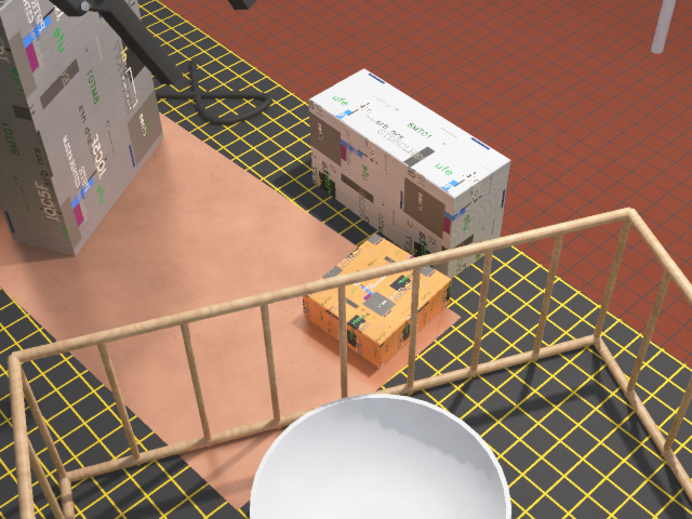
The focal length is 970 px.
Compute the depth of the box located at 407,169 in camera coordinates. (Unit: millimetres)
Around 723 millimetres.
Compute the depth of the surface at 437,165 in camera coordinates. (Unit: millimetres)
Around 720 millimetres.
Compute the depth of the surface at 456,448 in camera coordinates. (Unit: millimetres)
Around 617 millimetres.
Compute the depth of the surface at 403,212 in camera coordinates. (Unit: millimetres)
Around 757 millimetres.
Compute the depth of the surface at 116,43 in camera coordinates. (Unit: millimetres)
Around 770 millimetres.
